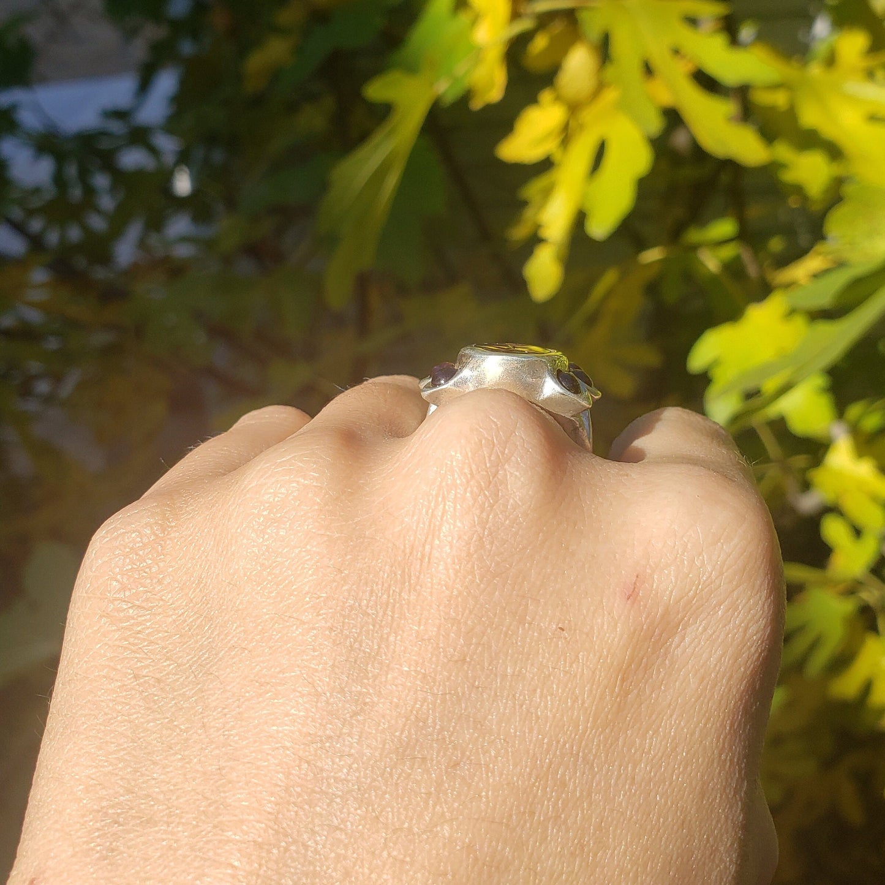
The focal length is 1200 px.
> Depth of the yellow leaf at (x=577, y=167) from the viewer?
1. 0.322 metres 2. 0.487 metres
2
